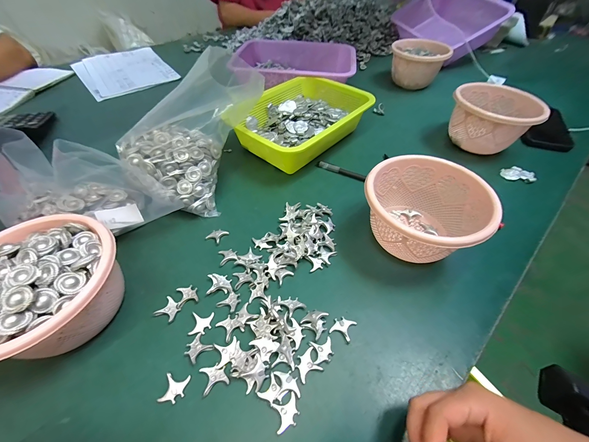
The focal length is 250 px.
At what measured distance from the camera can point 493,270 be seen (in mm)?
330

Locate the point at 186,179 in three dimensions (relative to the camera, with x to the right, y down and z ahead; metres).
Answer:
(-0.159, -0.061, 0.369)

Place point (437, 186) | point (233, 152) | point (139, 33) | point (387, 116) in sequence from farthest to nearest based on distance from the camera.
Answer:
point (139, 33) → point (387, 116) → point (233, 152) → point (437, 186)

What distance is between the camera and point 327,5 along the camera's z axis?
773 millimetres

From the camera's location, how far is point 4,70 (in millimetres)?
665

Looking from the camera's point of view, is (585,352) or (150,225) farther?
(585,352)

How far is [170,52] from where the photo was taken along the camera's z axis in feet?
2.77

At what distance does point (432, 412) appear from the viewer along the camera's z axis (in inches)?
7.28

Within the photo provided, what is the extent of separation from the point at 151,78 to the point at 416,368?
2.926 ft

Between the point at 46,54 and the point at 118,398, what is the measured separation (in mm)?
1739

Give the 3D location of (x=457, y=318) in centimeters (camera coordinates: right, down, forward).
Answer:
(18.8, 11.3, 29.2)

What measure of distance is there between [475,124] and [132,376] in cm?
60.7

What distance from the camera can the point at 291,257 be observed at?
333 millimetres

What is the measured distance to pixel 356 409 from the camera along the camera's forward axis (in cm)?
23.4

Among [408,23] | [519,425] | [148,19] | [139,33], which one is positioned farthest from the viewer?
[148,19]

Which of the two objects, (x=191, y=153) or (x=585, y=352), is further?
(x=585, y=352)

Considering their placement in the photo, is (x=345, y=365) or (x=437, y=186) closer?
(x=345, y=365)

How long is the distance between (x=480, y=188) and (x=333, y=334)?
0.821 feet

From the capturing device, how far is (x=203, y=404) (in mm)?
239

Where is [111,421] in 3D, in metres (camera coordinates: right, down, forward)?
(-0.168, 0.184, 0.231)

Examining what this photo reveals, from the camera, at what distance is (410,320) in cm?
29.2

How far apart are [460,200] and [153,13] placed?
1.99 m

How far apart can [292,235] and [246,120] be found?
0.28 metres
